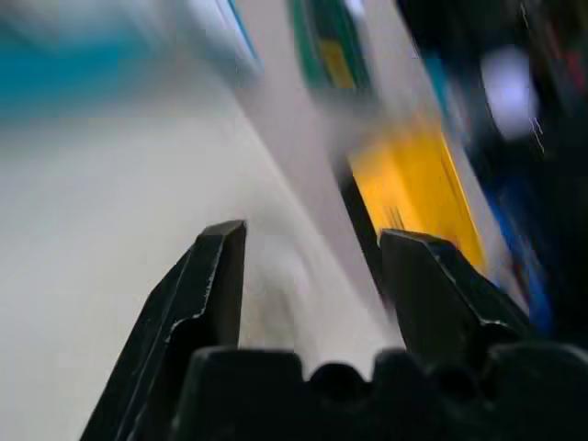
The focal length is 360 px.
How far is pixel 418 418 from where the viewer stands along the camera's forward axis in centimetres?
5.5

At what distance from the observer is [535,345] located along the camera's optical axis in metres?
0.06

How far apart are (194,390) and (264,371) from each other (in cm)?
1.1

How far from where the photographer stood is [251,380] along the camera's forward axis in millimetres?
56

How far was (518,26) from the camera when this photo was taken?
34.87 inches

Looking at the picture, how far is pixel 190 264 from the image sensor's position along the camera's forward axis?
73 mm

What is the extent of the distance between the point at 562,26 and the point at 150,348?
45.25 inches

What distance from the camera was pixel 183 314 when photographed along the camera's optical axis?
6.3 centimetres

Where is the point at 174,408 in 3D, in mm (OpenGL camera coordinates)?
(-20, -32, -61)

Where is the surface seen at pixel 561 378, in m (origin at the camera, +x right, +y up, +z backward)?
(0.042, -0.025, -0.056)

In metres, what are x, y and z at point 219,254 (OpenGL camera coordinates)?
(-0.015, -0.007, -0.076)

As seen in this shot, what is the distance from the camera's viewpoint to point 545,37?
0.88m

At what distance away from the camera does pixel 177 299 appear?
0.07m

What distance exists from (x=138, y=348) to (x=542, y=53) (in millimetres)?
1142

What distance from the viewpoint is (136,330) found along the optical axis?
0.205 feet

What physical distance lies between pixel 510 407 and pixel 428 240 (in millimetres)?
36

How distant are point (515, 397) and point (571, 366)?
0.01 metres
